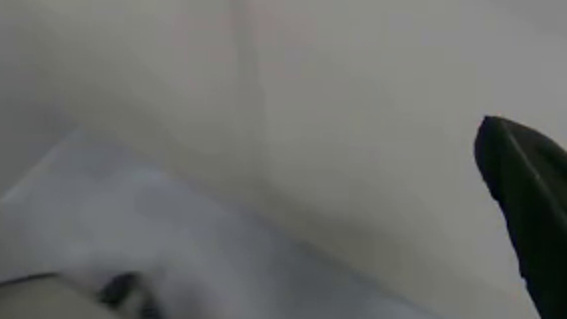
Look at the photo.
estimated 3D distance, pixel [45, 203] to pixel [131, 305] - 37.8cm
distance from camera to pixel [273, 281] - 85.9cm
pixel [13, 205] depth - 99.6cm
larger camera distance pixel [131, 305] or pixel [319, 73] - Pixel [131, 305]
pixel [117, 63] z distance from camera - 74.1cm
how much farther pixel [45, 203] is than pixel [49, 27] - 21.2cm
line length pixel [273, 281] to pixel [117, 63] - 34.5cm
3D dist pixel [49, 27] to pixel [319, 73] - 41.0cm
